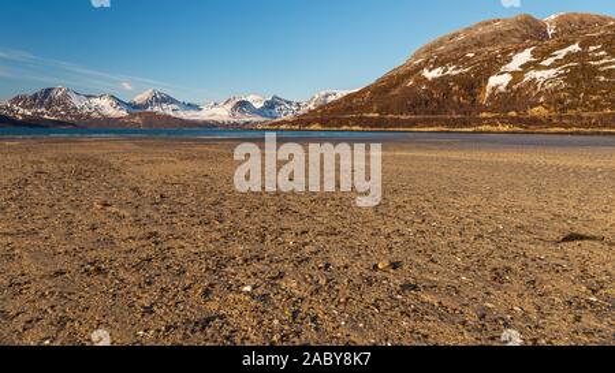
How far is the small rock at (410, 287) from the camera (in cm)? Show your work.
Endpoints: (400, 287), (418, 286)
Actual span ≈ 30.4 cm
Span in pixels = √((418 − 400)² + (287 − 286)²) = 18 px
Focal length ≈ 440 px
Depth = focal length × actual span ÷ span in pixels = 440 × 30.4 ÷ 18 = 743.1 cm
